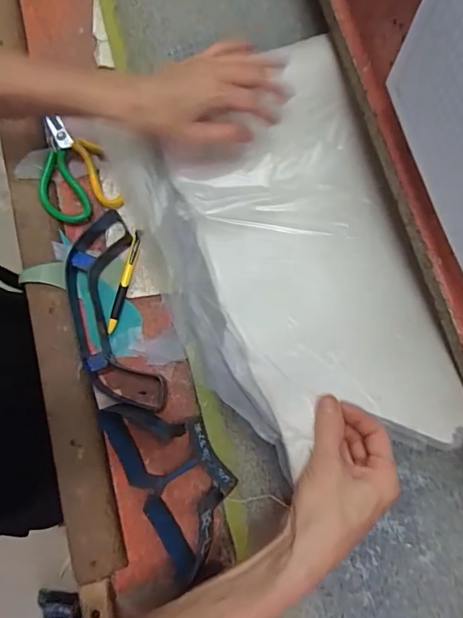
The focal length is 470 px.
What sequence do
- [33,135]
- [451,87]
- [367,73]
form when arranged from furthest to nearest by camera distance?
[33,135] > [367,73] > [451,87]

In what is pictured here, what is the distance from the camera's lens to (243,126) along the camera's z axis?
0.48 metres

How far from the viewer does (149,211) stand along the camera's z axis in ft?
1.84

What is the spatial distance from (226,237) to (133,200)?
0.440 ft

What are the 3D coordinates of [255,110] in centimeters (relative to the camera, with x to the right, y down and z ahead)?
(2.4, -19.8, 47.0)

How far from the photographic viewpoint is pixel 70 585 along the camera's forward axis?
1.35m

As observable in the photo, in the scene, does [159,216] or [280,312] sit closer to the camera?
[280,312]

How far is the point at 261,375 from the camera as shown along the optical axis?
42.7 centimetres

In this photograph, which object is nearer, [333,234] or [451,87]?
[451,87]

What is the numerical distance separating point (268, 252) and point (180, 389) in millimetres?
186

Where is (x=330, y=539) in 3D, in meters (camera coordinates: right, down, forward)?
(0.072, 0.167, 0.341)

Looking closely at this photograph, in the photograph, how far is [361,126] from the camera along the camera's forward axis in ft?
1.75

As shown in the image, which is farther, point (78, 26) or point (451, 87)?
point (78, 26)

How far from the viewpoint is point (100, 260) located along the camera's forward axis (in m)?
0.54

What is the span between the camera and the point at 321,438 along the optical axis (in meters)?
0.38

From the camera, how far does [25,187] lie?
578 millimetres

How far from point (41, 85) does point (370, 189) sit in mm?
357

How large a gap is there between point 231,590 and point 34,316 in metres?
0.35

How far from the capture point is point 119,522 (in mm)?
508

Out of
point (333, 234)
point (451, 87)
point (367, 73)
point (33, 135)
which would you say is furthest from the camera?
point (33, 135)

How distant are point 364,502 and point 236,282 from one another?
0.802ft

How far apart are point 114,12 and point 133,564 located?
2.198ft

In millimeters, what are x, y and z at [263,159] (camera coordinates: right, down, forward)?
(37, -172, 540)
